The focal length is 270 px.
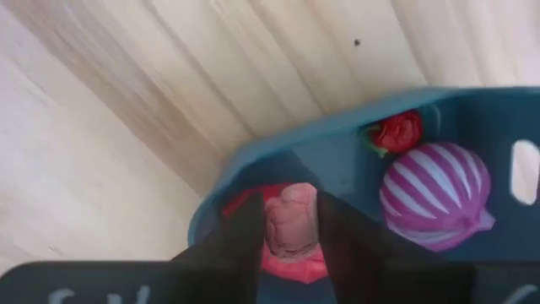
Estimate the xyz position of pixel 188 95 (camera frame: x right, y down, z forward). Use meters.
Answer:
(-0.041, -0.031, 0.141)

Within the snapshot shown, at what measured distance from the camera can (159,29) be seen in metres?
0.128

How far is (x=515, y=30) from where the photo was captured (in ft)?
0.469

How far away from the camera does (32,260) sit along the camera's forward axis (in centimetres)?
17.3

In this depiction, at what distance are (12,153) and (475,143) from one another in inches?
9.56

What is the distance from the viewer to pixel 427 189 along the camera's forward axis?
13.3 centimetres

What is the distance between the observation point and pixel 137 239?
174mm

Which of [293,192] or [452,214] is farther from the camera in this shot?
[452,214]

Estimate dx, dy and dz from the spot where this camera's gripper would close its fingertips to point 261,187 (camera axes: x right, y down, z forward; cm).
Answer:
(-1.4, -0.1, 3.5)

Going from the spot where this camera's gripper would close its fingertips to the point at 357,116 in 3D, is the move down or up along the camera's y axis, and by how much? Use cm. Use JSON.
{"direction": "up", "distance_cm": 3.6}

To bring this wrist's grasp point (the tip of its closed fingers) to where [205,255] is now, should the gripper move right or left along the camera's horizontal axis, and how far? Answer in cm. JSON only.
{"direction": "left", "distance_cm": 2.4}

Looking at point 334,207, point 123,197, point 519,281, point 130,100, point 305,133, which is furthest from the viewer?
point 123,197

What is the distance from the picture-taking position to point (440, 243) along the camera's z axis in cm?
13.9

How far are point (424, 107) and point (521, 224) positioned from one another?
0.235ft

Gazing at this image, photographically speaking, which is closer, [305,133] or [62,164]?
[305,133]

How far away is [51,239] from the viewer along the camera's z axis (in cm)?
16.8

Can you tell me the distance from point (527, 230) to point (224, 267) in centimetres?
15.8

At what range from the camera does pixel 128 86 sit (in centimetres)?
13.7

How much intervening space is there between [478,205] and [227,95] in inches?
5.28

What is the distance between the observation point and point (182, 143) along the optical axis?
15.1 cm

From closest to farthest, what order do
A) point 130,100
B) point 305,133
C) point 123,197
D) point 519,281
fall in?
point 519,281, point 305,133, point 130,100, point 123,197

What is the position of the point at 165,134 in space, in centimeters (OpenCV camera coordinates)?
(-5.5, -1.1, 14.8)

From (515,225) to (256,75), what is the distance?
14.8 centimetres

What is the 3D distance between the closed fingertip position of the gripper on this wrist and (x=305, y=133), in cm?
3.0

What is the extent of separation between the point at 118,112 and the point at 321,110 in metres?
0.108

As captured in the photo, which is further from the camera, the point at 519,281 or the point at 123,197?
the point at 123,197

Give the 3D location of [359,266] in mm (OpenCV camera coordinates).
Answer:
(24, 29, 70)
